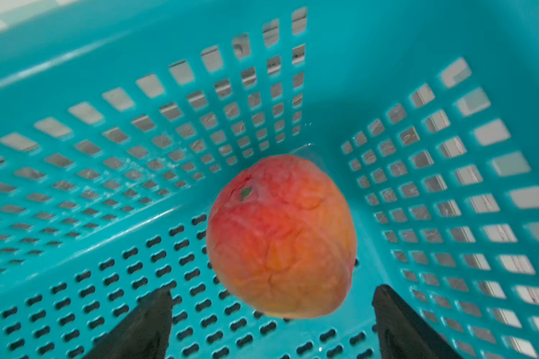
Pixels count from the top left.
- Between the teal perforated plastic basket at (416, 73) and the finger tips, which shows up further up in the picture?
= the teal perforated plastic basket at (416, 73)
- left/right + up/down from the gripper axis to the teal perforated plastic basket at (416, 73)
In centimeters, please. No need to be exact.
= right 6; up 8
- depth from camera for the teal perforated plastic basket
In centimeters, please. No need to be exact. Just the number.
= 9
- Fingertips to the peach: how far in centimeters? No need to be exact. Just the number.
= 3
